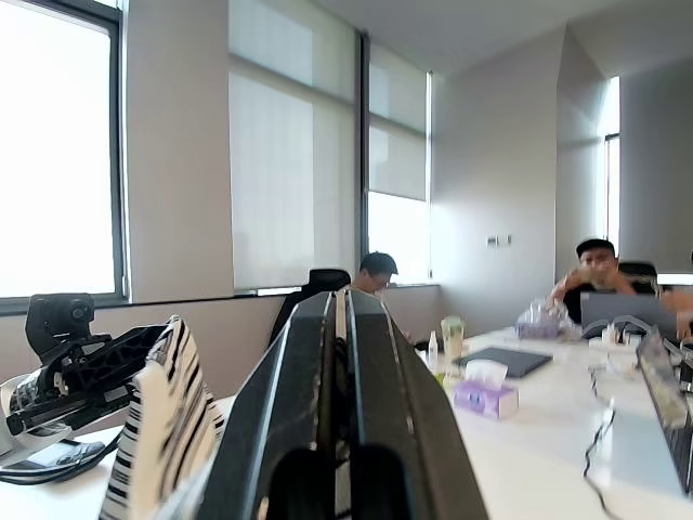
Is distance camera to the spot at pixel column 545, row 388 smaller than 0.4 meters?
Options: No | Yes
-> No
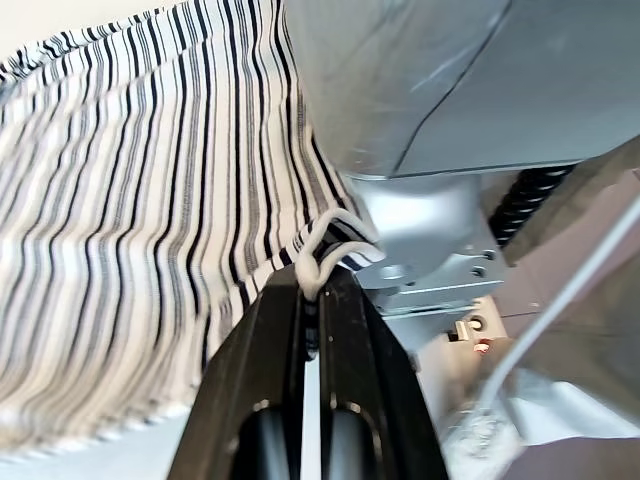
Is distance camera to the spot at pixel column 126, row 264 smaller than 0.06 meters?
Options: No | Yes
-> No
